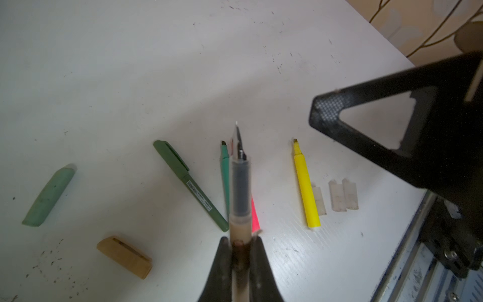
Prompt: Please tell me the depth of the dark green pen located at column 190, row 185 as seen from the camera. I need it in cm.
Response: 20.4

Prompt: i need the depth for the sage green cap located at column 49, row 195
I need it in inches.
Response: 6.8

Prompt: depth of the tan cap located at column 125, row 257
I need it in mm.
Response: 170

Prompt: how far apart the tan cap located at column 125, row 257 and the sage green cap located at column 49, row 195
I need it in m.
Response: 0.099

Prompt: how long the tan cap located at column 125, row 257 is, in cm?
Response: 5.7

